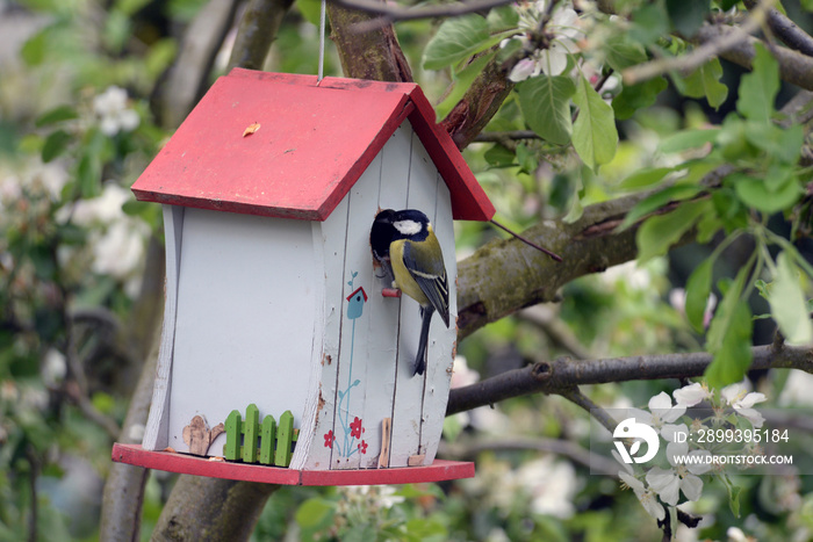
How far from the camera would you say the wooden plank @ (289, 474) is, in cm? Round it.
81 centimetres
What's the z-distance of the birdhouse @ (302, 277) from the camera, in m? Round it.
0.85 metres
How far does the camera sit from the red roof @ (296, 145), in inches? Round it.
33 inches
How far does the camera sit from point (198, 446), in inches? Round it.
34 inches
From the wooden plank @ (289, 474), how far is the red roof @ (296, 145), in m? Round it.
0.22 metres
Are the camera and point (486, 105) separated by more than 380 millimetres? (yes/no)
yes
